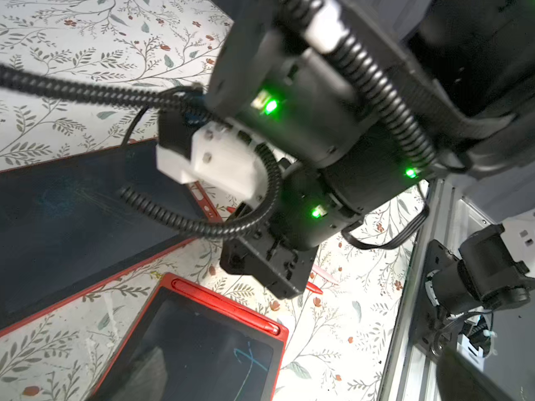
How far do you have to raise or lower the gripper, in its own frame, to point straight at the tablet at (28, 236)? It's 2.0 in down in the gripper's frame.
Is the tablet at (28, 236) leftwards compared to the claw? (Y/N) Y.
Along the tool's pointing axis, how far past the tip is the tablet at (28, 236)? The tablet at (28, 236) is 5.9 in ahead.
